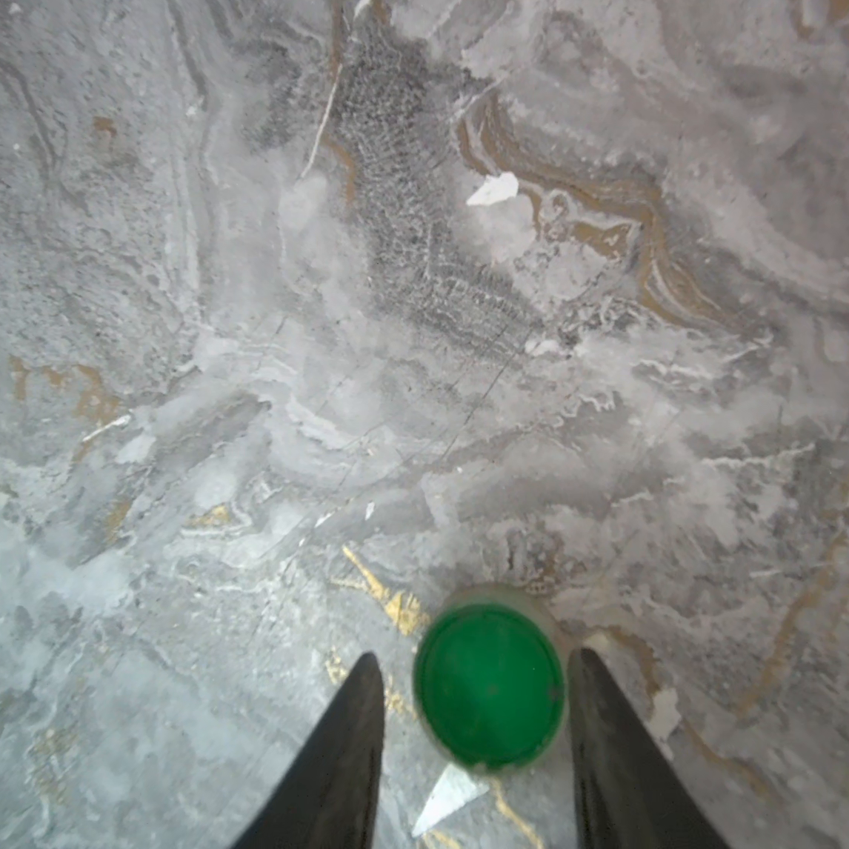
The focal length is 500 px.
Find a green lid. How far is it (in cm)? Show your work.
Position in the image: (489, 687)
Edges: (432, 734), (547, 636)
Size in pixels = sqrt((547 - 432)^2 + (734 - 636)^2) = 151 px
True size ≈ 2.6 cm
Distance from the camera = focal length * true size / size in pixels = 500 * 2.6 / 151 = 8.6 cm
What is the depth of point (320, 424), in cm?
12.5
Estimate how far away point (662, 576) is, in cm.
10.9
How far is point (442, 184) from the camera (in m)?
0.126
